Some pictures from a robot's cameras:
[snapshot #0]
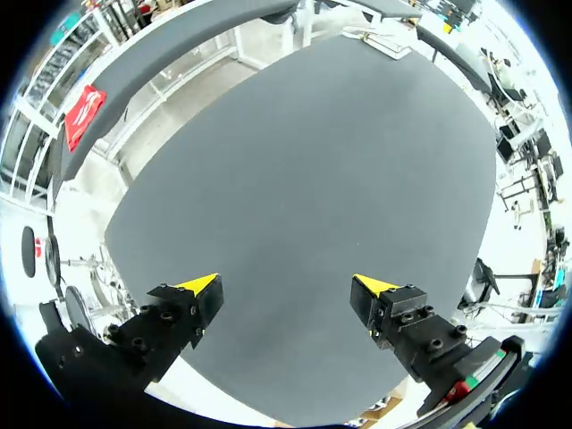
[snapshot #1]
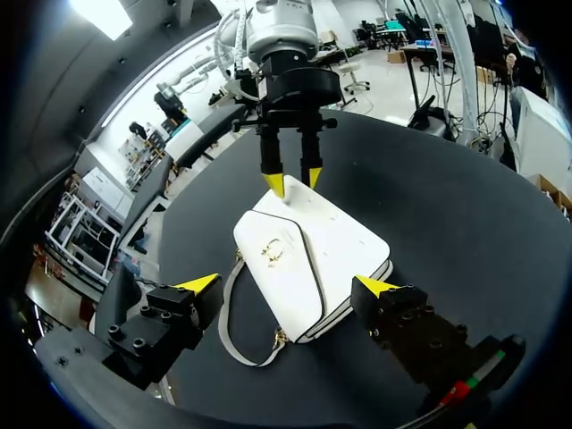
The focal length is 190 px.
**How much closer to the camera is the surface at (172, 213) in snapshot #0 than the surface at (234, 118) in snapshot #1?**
103.4 cm

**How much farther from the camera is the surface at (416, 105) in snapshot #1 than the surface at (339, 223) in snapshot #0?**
75.1 cm

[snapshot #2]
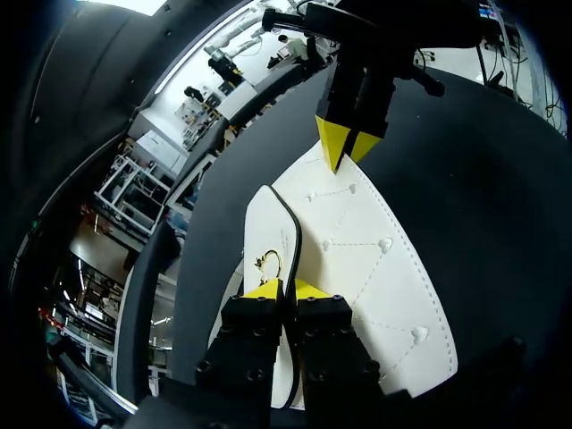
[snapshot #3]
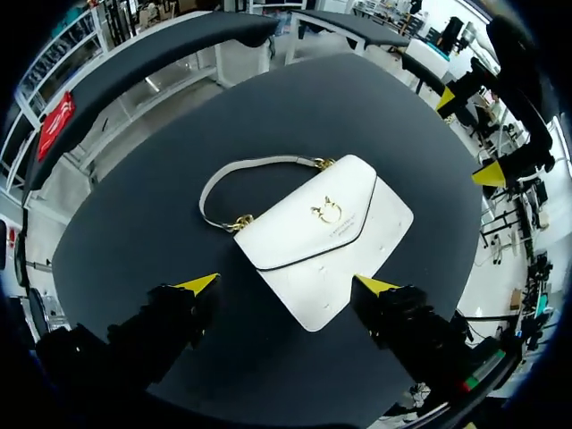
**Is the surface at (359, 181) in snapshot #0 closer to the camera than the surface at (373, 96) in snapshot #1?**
Yes

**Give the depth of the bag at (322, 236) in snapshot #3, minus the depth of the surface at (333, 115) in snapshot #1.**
-28.0 cm

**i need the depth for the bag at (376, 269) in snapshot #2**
8.0 cm

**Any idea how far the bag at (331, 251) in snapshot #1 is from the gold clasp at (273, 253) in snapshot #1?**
6.9 cm

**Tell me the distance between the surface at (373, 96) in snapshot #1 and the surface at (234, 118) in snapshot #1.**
194.6 cm

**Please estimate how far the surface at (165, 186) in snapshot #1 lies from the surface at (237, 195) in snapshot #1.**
120.5 cm

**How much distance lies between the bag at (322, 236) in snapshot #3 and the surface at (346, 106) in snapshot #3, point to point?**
32.8 cm

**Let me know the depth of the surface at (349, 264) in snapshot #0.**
27.1 cm

